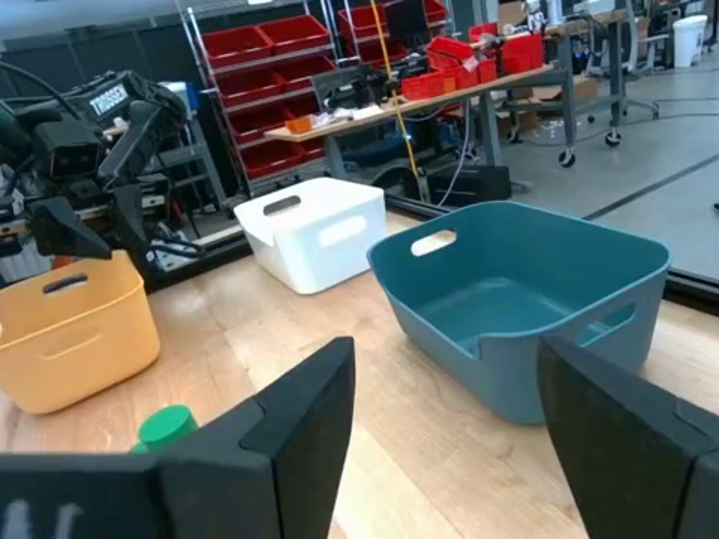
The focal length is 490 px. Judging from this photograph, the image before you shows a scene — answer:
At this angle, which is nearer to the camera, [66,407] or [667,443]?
[667,443]

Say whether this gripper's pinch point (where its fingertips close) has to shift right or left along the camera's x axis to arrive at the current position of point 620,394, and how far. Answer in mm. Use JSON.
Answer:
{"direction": "right", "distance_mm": 21}

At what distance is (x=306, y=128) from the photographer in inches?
105.61

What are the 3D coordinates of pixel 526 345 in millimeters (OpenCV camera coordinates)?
(86, 39, 243)

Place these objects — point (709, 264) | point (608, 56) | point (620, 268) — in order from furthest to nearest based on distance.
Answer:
point (608, 56)
point (709, 264)
point (620, 268)

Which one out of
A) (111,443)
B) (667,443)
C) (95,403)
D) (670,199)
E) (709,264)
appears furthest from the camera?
(670,199)

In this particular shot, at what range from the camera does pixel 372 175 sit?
319.5 centimetres

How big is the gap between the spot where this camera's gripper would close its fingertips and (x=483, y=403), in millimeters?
229

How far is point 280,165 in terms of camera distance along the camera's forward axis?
393.1cm

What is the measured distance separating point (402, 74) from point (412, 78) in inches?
11.52

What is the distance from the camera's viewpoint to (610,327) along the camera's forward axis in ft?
0.952

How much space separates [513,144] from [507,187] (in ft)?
4.740

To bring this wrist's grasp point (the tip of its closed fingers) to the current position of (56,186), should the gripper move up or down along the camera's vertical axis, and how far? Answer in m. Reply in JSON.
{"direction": "up", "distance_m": 0.101}

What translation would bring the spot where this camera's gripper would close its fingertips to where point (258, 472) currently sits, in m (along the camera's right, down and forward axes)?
(-0.030, 0.003, -0.053)

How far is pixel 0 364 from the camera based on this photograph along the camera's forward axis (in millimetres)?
406

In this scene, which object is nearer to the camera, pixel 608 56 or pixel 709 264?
pixel 709 264

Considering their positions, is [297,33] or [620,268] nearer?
[620,268]

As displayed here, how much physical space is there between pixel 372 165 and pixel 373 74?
2.173 feet

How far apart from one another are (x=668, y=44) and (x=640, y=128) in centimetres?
171.0

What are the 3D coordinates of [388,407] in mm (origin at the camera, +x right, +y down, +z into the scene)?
(21, 97, 339)

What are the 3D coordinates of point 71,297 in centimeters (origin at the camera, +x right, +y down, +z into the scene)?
(-33.0, 3.2, 57.9)

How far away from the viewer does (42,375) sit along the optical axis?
0.420 meters

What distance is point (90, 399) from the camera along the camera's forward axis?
1.477ft

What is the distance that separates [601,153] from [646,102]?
5.611 ft

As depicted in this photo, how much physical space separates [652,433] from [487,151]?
3482 mm

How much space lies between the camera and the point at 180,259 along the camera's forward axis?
0.698m

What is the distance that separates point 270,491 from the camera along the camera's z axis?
57mm
